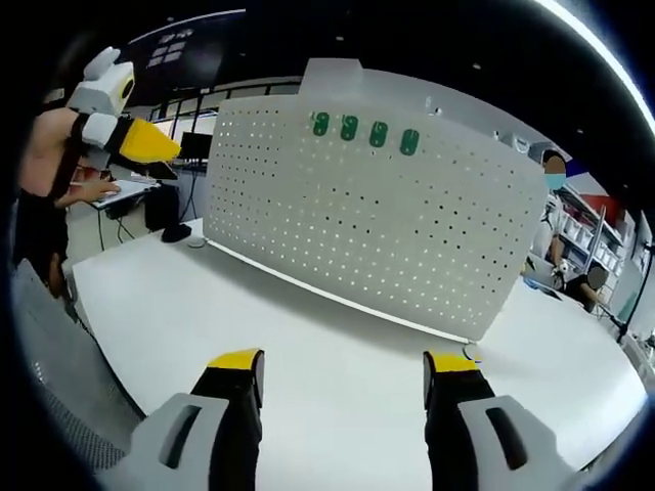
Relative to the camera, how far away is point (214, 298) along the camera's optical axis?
327 mm

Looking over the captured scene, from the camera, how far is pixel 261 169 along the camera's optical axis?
0.39m

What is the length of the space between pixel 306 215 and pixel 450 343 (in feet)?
1.23

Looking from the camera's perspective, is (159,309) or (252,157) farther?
(252,157)

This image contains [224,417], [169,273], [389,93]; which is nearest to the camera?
[224,417]

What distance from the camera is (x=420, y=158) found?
0.30 meters

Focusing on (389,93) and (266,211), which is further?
(389,93)

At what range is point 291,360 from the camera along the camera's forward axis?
26.1 cm

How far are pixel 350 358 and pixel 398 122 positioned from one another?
1.218ft

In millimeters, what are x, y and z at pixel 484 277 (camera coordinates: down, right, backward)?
(47, 254, -319)

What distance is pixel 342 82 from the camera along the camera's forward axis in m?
2.27

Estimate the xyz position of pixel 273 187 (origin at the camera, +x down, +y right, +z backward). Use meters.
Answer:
(-0.123, -0.130, -0.393)

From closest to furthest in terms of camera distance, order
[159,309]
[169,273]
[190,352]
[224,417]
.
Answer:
[224,417] → [190,352] → [159,309] → [169,273]

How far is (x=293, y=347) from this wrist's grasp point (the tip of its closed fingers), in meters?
0.20

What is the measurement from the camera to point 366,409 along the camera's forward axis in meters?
0.21

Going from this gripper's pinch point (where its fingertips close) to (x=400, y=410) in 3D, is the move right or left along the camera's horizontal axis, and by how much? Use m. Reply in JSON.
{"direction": "right", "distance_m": 0.066}

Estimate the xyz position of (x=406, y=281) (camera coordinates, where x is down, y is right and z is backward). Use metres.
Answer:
(0.054, 0.117, -0.367)

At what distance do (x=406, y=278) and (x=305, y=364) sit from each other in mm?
221

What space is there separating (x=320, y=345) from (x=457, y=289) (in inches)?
9.94

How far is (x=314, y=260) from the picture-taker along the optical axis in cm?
41.2

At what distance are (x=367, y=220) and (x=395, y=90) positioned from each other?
2.85 m

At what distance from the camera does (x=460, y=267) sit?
0.33m

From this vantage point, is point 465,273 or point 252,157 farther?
point 252,157

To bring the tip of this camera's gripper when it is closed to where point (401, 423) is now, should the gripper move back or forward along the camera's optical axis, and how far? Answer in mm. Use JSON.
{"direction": "forward", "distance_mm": 66}

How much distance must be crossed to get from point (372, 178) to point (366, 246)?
0.378 ft

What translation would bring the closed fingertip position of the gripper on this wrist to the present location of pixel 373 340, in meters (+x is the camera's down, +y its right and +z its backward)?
(0.094, 0.043, -0.210)

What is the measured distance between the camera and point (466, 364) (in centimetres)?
7.5
